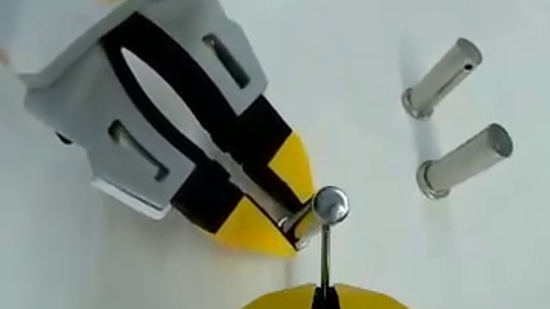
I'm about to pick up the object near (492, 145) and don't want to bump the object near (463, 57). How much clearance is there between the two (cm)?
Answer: ~3.4 centimetres.
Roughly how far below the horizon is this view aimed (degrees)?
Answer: ~65°.
